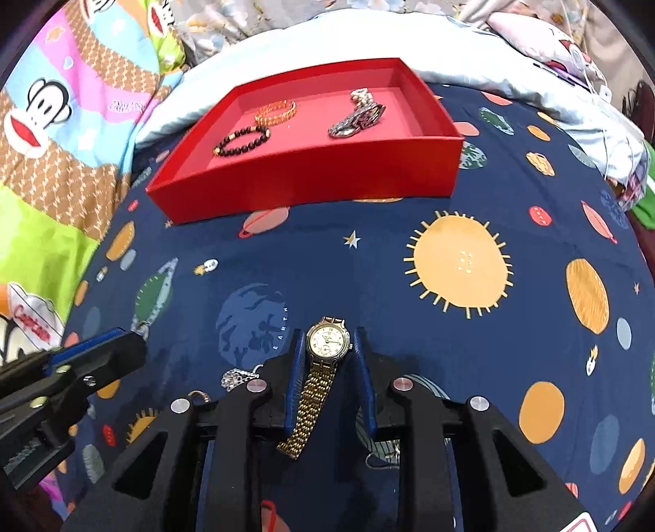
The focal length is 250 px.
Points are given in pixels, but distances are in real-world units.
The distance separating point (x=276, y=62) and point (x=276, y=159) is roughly 0.404 m.
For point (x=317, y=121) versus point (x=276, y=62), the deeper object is point (x=276, y=62).
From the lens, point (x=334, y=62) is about 0.259 m away.
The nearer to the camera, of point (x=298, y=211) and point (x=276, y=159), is point (x=276, y=159).
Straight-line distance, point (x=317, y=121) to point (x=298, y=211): 0.143 m.
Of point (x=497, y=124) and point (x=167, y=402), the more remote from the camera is point (x=497, y=124).
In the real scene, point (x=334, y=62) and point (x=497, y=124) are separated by 0.219 m, point to point.
